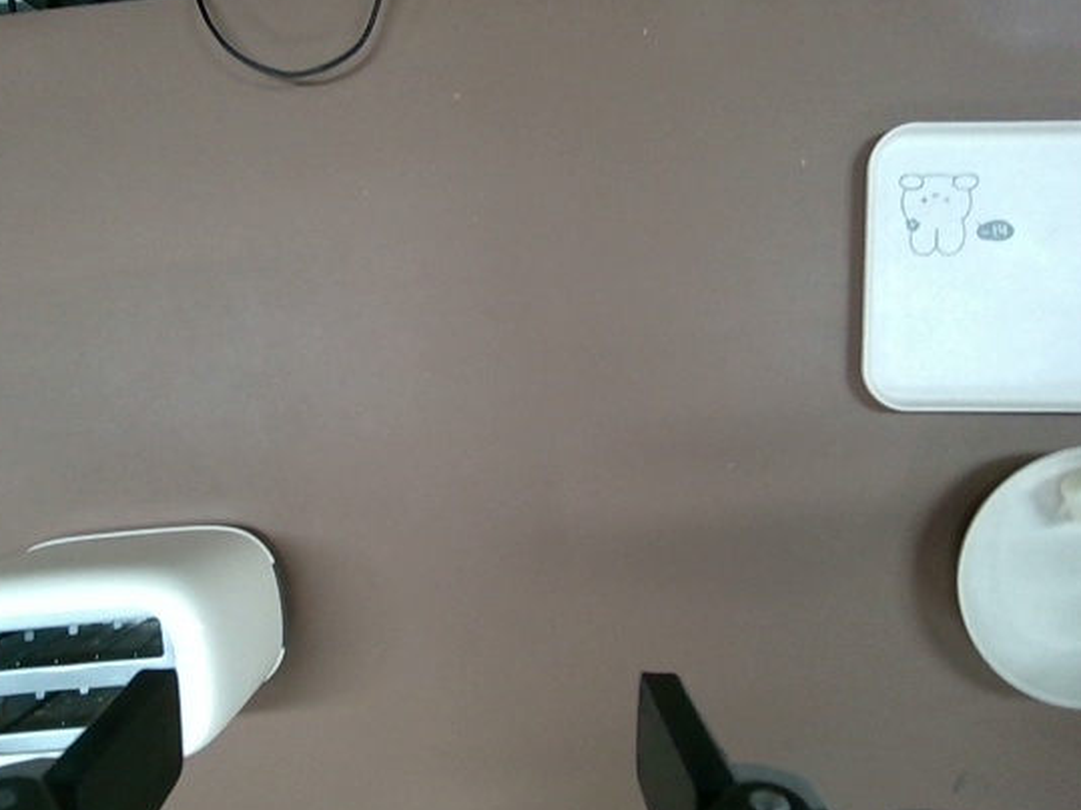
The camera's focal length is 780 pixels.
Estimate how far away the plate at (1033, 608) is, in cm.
61.2
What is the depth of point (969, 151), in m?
0.60
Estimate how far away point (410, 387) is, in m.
0.62
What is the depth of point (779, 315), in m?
0.61
